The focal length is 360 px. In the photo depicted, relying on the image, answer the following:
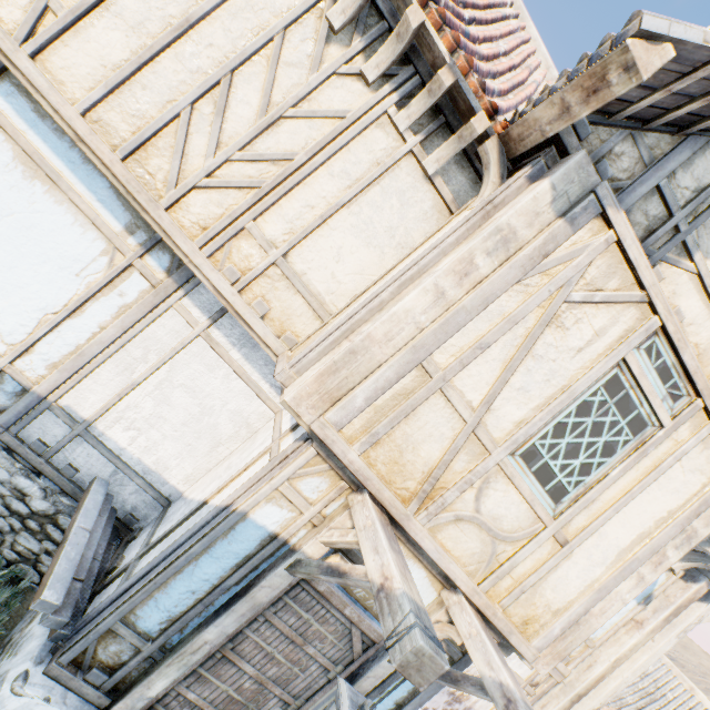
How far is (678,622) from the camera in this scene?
5887 mm

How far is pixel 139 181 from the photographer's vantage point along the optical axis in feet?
10.7

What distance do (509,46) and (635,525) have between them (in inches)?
234

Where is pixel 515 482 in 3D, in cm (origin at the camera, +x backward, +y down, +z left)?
(-316, 113, -143)

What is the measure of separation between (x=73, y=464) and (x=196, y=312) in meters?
2.32

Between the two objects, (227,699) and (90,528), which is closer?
(227,699)

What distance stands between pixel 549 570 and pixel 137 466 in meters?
4.66

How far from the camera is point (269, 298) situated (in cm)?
366

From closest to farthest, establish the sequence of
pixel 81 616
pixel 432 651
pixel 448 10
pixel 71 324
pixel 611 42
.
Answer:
pixel 432 651
pixel 611 42
pixel 81 616
pixel 448 10
pixel 71 324

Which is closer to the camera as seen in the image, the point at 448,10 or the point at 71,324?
the point at 448,10

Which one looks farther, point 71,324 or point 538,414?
point 71,324

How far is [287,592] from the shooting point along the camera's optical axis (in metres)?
3.16

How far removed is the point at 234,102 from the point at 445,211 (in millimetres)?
2289

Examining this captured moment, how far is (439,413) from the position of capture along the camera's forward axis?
2934 mm

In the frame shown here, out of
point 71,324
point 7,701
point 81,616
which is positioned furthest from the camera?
point 71,324

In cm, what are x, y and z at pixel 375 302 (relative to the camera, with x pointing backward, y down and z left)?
(-293, -43, -17)

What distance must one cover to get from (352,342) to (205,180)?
85.2 inches

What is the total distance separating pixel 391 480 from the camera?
9.75 feet

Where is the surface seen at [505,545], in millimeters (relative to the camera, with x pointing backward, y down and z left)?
(-3299, 1768, -1397)

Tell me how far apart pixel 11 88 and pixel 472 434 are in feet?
17.9

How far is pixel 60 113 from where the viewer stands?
3033 mm

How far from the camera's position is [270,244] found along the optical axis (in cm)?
353

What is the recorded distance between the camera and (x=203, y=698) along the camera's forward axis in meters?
3.21
